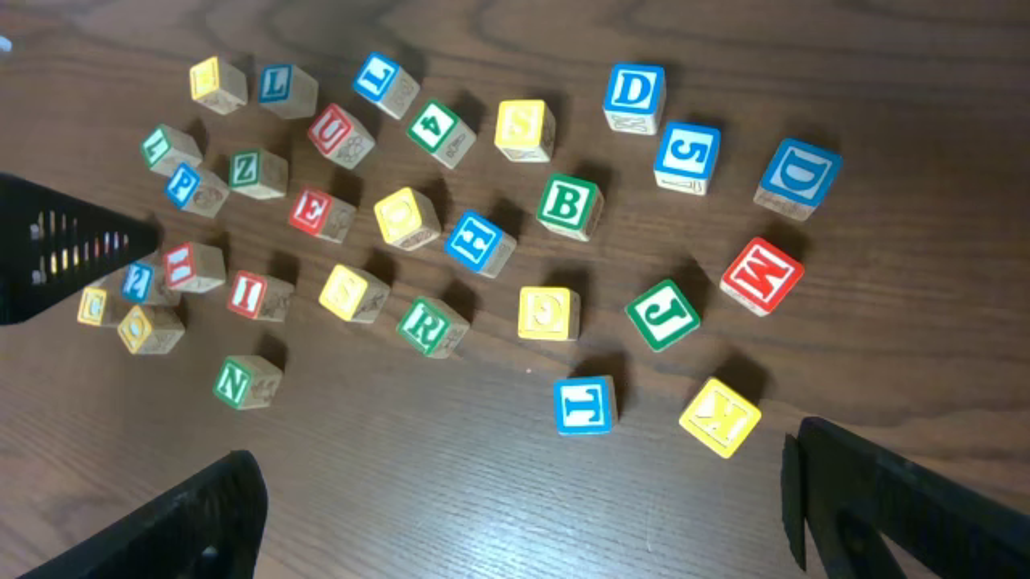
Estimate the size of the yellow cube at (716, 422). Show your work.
Actual size ≈ 3.0 cm
Edge pixels: (703, 441), (737, 394)
Size in pixels = √((737 − 703)² + (441 − 394)²) = 58 px
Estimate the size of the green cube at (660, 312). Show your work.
Actual size ≈ 3.1 cm
Edge pixels: (646, 291), (679, 339)
Size in pixels = √((679 − 646)² + (339 − 291)²) = 58 px
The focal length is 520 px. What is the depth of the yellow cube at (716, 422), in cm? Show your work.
Depth = focal length × actual size / size in pixels = 520 × 3.0 / 58 = 26.9 cm
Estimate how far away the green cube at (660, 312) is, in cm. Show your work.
Depth = focal length × actual size / size in pixels = 520 × 3.1 / 58 = 27.8 cm
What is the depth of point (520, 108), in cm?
32.6
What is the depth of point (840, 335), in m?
0.279
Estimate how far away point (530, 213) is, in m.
0.348
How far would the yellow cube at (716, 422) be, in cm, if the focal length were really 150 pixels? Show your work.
Depth = focal length × actual size / size in pixels = 150 × 3.0 / 58 = 7.8 cm
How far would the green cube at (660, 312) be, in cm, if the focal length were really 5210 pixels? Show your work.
Depth = focal length × actual size / size in pixels = 5210 × 3.1 / 58 = 278.5 cm
